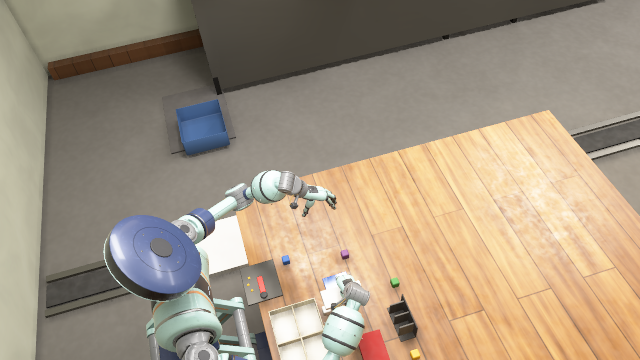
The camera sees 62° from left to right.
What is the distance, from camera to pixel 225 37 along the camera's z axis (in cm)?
358.3

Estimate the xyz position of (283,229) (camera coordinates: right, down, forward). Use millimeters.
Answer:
(-155, 211, 2249)

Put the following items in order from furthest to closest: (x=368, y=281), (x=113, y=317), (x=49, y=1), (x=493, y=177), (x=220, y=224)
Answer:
1. (x=49, y=1)
2. (x=220, y=224)
3. (x=113, y=317)
4. (x=493, y=177)
5. (x=368, y=281)

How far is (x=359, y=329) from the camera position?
1629mm

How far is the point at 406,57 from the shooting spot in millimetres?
4098

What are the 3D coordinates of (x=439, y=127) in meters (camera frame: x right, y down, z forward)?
(0.816, -0.359, 3.606)

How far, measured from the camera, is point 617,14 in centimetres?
428.6

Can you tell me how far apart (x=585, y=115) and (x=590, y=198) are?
1577mm

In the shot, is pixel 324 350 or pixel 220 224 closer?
pixel 324 350

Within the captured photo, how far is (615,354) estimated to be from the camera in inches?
72.39

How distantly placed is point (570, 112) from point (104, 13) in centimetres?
344.8

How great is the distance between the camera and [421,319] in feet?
6.431

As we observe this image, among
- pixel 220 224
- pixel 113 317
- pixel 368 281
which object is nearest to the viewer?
pixel 368 281

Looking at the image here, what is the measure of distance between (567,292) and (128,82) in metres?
3.423

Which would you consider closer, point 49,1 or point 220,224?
point 220,224

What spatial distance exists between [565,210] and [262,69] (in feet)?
7.841

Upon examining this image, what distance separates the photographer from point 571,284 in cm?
201.4

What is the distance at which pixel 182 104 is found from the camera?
388.3 centimetres

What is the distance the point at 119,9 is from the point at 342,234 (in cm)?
282.5

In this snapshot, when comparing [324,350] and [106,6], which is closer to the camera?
[324,350]

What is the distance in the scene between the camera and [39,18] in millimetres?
3854

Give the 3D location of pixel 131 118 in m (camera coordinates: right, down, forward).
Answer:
(-1.372, -0.448, 3.842)

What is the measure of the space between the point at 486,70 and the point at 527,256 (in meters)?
2.202
